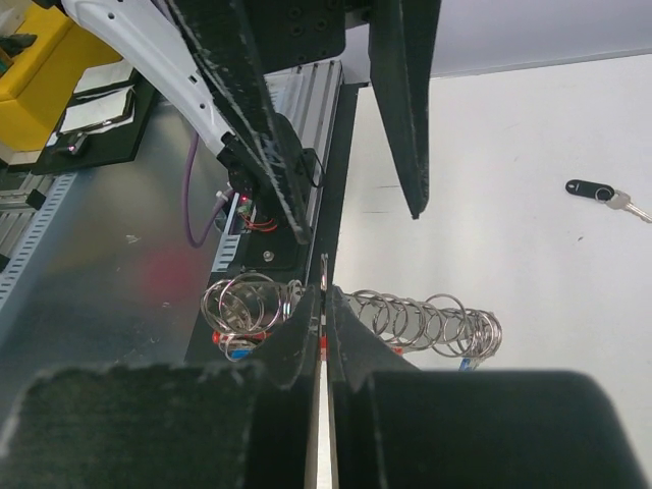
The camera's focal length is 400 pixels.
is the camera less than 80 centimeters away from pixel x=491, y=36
yes
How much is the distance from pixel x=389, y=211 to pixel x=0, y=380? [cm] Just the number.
55.2
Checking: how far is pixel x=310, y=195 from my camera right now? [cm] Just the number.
53.2
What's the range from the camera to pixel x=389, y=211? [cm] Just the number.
50.6
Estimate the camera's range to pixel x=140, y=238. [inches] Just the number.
23.0
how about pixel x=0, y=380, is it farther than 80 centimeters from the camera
no
